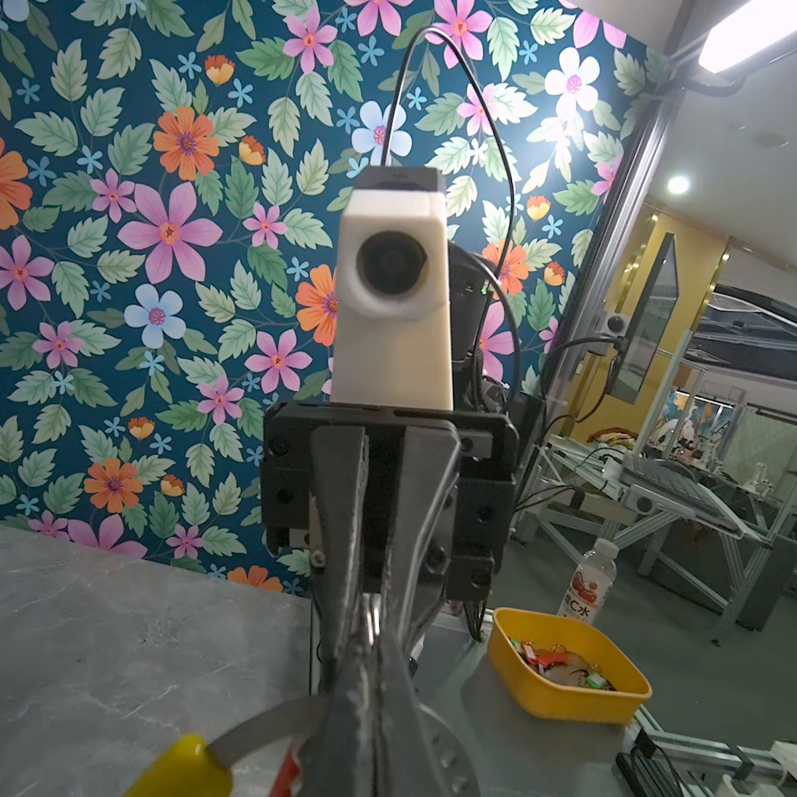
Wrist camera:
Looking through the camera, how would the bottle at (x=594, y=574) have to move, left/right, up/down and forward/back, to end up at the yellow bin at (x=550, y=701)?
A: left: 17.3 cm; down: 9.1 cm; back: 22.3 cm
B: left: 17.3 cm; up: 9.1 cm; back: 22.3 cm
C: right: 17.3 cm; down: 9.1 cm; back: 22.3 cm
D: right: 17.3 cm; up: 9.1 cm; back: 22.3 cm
A
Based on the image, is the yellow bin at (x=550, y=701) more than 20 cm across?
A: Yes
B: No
A
